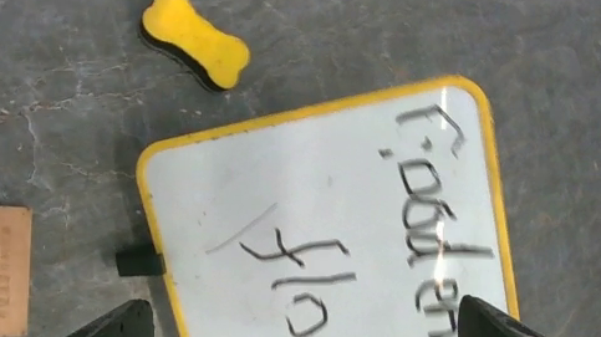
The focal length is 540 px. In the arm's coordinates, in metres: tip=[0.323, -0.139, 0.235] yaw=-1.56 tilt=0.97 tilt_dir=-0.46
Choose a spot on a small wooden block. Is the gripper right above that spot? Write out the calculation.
Small wooden block: at (5, 220)
Where the gripper would land: (107, 255)
Gap right in the picture ≈ -0.058 m
Gap up in the picture ≈ 0.024 m
Picture right, in the arm's axes = (cos(yaw), sin(yaw)) = (cos(-1.56), sin(-1.56)) = (0.011, -1.000)
Picture up, in the arm's axes = (-sin(yaw), cos(yaw)) = (1.000, 0.011)
Move = gap right · picture right + gap up · picture up = -0.058 · (0.011, -1.000) + 0.024 · (1.000, 0.011) = (0.023, 0.058) m
New position = tip + move = (0.323, -0.139) + (0.023, 0.058) = (0.346, -0.081) m
Length of the move = √(0.023² + 0.058²) = 0.062 m
Lined up (within 0.02 m)? 0.062 ≥ 0.02, so no
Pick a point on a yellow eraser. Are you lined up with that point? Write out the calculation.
Yellow eraser: at (214, 52)
Where the gripper would land: (107, 255)
Gap right in the picture ≈ 0.068 m
Gap up in the picture ≈ 0.133 m
Picture right, in the arm's axes = (cos(yaw), sin(yaw)) = (cos(-1.56), sin(-1.56)) = (0.011, -1.000)
Picture up, in the arm's axes = (-sin(yaw), cos(yaw)) = (1.000, 0.011)
Move = gap right · picture right + gap up · picture up = 0.068 · (0.011, -1.000) + 0.133 · (1.000, 0.011) = (0.134, -0.067) m
New position = tip + move = (0.323, -0.139) + (0.134, -0.067) = (0.457, -0.206) m
Length of the move = √(0.134² + (-0.067)²) = 0.150 m
Lined up (within 0.02 m)? 0.150 ≥ 0.02, so no
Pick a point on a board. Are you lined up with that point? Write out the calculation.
Board: at (325, 205)
Where the gripper would land: (107, 255)
Gap right in the picture ≈ 0.102 m
Gap up in the picture ≈ 0.030 m
Picture right, in the arm's axes = (cos(yaw), sin(yaw)) = (cos(-1.56), sin(-1.56)) = (0.011, -1.000)
Picture up, in the arm's axes = (-sin(yaw), cos(yaw)) = (1.000, 0.011)
Move = gap right · picture right + gap up · picture up = 0.102 · (0.011, -1.000) + 0.030 · (1.000, 0.011) = (0.031, -0.102) m
New position = tip + move = (0.323, -0.139) + (0.031, -0.102) = (0.354, -0.241) m
Length of the move = √(0.031² + (-0.102)²) = 0.107 m
Lined up (within 0.02 m)? 0.107 ≥ 0.02, so no
